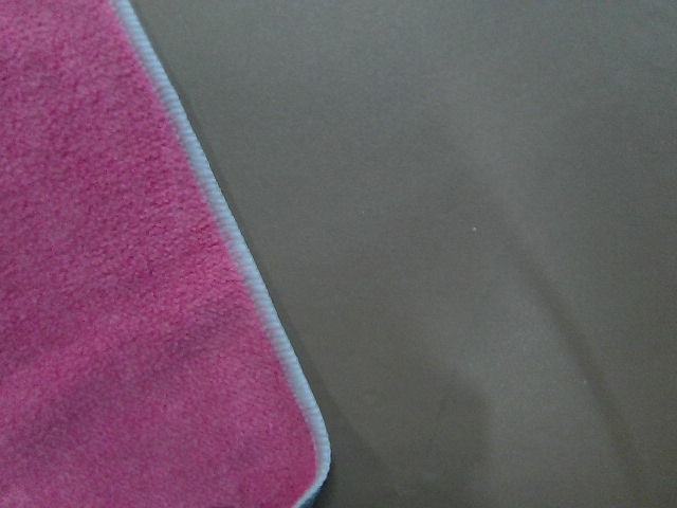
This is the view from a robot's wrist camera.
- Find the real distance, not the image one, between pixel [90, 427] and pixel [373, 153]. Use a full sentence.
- The 3D distance between pixel [90, 427] and pixel [373, 153] comes to 14.2 cm.
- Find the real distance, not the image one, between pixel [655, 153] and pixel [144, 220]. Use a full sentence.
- The 3D distance between pixel [655, 153] and pixel [144, 220] comes to 18.2 cm.
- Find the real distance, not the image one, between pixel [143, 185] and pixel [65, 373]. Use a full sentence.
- The 3D distance between pixel [143, 185] and pixel [65, 373] comes to 7.3 cm.
